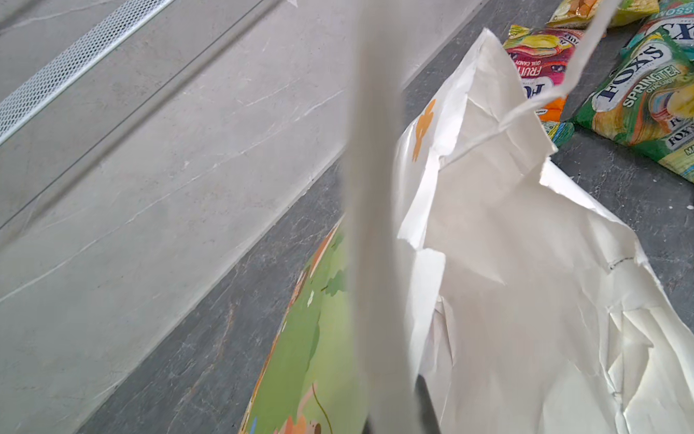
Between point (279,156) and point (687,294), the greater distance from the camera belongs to point (279,156).
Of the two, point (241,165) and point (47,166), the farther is point (241,165).
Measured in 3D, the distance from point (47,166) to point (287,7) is 13.3 in.
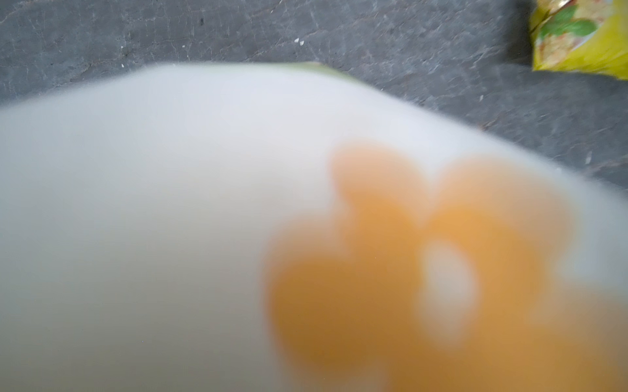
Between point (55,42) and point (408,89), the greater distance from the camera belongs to point (55,42).
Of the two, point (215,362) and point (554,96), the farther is point (554,96).
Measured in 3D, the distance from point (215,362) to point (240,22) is 13.4 in.
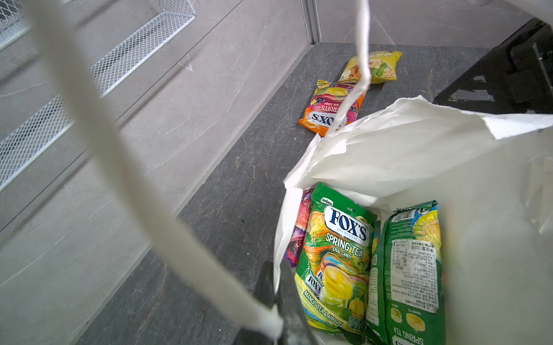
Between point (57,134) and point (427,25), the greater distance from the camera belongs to point (427,25).
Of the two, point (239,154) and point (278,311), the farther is point (239,154).
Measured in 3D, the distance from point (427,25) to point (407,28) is 1.8 in.
